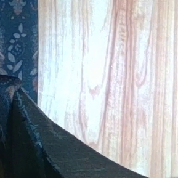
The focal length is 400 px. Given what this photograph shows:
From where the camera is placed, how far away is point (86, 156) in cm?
9.5

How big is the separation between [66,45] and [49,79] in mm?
19

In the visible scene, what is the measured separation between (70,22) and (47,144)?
105 mm

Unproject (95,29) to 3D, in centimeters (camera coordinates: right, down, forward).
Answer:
(0.2, -2.8, 19.5)

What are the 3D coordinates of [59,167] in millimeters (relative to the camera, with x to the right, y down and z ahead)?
(-6, 16, 83)

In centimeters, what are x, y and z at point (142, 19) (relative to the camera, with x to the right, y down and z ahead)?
(2.4, -3.4, 20.3)

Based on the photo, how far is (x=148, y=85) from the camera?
199 mm

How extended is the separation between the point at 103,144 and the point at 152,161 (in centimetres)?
2.3

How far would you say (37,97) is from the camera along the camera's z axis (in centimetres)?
17.9

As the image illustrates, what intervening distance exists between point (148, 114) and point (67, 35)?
51 millimetres

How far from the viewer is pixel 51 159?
0.087m

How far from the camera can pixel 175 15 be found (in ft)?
0.685

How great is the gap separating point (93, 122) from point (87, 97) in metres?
0.012

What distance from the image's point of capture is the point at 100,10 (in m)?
0.197

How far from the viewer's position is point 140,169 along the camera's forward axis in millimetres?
193

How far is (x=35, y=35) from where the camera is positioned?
178 mm

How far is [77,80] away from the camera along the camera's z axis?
0.189 m
